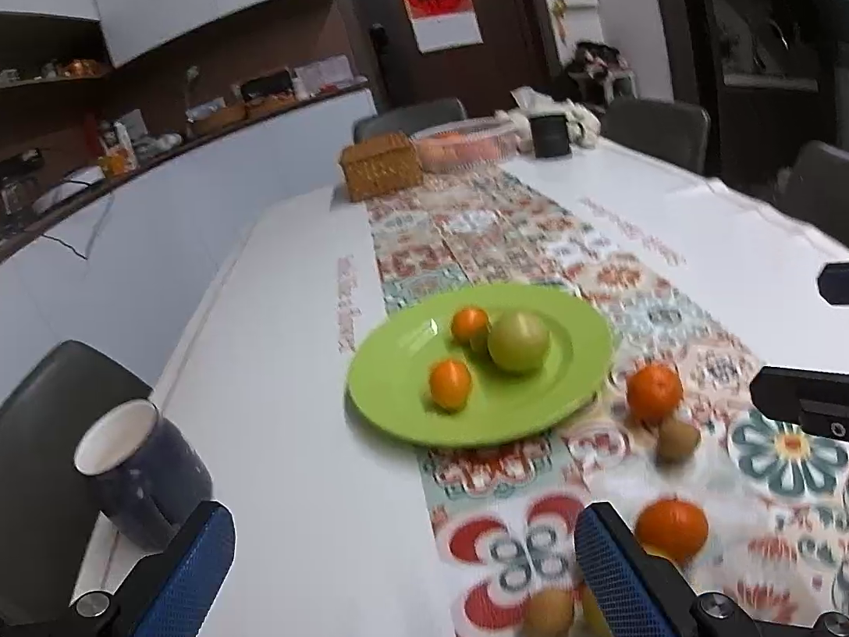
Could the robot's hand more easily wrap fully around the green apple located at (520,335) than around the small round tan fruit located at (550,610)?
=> No.
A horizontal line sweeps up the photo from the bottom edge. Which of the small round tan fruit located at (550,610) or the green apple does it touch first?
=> The small round tan fruit.
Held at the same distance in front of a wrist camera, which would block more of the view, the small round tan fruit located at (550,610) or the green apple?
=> The green apple.
